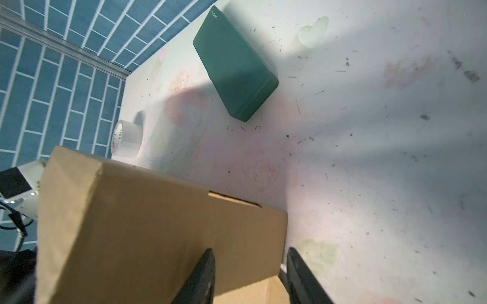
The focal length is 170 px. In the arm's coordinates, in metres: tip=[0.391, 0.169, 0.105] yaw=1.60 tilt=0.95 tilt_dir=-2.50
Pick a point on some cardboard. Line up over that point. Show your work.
Cardboard: pixel (129, 226)
Where the gripper would land: (307, 236)
Error right in the image ≈ -0.013 m
Error up in the image ≈ 0.018 m
Image right, in the arm's axes = (cos(yaw), sin(yaw)) = (cos(1.60), sin(1.60)) = (-0.029, 1.000)
Image up, in the arm's axes = (-sin(yaw), cos(yaw)) = (-1.000, -0.029)
Move = error right × image right + error up × image up = -0.013 × (-0.029, 1.000) + 0.018 × (-1.000, -0.029) = (-0.018, -0.014) m
Target = tip + move = (0.391, 0.169) + (-0.018, -0.014) = (0.373, 0.155) m
Distance to move = √((-0.018)² + (-0.014)²) = 0.023 m
Lined up before moving (within 0.02 m)? 0.023 ≥ 0.02, so no
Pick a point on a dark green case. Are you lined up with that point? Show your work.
Dark green case: pixel (242, 78)
Where the gripper would land: (307, 236)
Error right in the image ≈ -0.053 m
Error up in the image ≈ 0.172 m
Image right, in the arm's axes = (cos(yaw), sin(yaw)) = (cos(1.60), sin(1.60)) = (-0.029, 1.000)
Image up, in the arm's axes = (-sin(yaw), cos(yaw)) = (-1.000, -0.029)
Move = error right × image right + error up × image up = -0.053 × (-0.029, 1.000) + 0.172 × (-1.000, -0.029) = (-0.170, -0.058) m
Target = tip + move = (0.391, 0.169) + (-0.170, -0.058) = (0.221, 0.111) m
Distance to move = √((-0.170)² + (-0.058)²) = 0.180 m
Lined up (within 0.02 m)? 0.180 ≥ 0.02, so no
